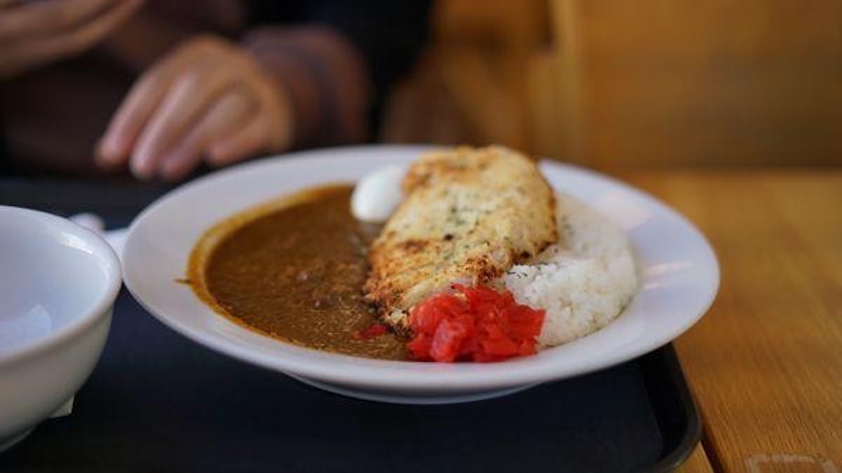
the curry rice dish length - 8.0 inches.
range the white rice near (577, 275) to the curry rice dish near (424, 264) - 2.7 inches.
depth to the curry rice dish - 22.7 inches.
